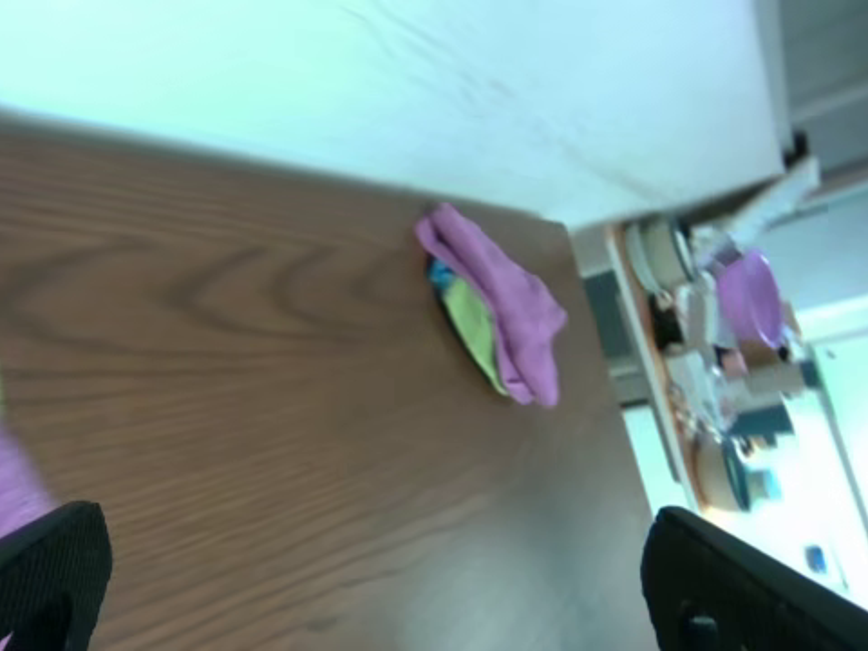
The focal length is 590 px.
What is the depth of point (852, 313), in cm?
274.2
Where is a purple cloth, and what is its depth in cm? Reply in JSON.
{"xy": [512, 290], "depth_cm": 65.1}
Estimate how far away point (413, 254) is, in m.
0.640
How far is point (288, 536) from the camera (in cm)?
41.1
